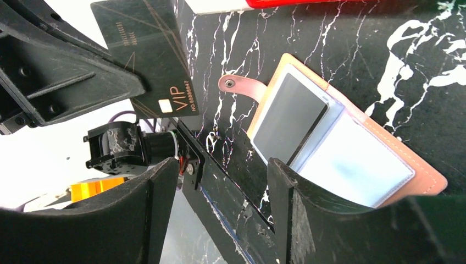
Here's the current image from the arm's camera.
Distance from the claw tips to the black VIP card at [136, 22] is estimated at 10.3 cm.
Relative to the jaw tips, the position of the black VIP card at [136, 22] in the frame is higher.
